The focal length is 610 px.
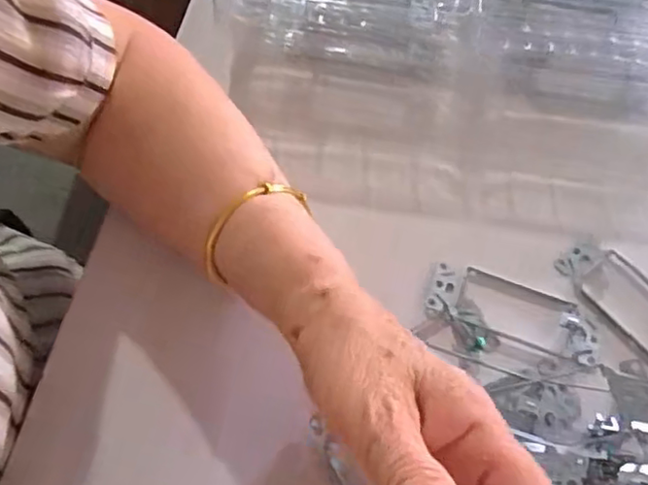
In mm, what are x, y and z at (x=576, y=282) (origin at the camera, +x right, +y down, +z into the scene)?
(161, 25, 385)

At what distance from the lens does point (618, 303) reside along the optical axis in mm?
379

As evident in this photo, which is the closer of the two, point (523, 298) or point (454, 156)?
point (523, 298)

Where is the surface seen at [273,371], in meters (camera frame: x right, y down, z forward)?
(-0.029, 0.075, 0.359)

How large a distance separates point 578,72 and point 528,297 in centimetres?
16.3

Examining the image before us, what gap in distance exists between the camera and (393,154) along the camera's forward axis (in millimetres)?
420

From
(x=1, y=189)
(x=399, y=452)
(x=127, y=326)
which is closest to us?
(x=399, y=452)

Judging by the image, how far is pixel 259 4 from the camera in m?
0.424

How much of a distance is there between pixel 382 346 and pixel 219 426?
0.142 metres

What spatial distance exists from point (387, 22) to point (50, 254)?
30.3cm

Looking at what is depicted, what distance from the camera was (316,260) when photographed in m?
0.302

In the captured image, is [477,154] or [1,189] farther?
[1,189]

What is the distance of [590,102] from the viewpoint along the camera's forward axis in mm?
429

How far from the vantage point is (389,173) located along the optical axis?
0.415 metres

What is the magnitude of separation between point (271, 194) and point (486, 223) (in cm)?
15.6

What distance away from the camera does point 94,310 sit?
376 millimetres

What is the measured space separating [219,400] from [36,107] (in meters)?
0.187

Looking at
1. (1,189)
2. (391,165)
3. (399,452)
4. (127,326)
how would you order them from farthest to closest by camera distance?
1. (1,189)
2. (391,165)
3. (127,326)
4. (399,452)

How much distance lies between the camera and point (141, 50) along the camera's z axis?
37.5cm

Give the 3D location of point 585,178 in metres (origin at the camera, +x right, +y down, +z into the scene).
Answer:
(0.178, -0.043, 0.412)

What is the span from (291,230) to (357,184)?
0.115 metres

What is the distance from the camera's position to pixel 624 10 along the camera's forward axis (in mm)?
428

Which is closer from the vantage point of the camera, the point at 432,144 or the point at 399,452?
the point at 399,452
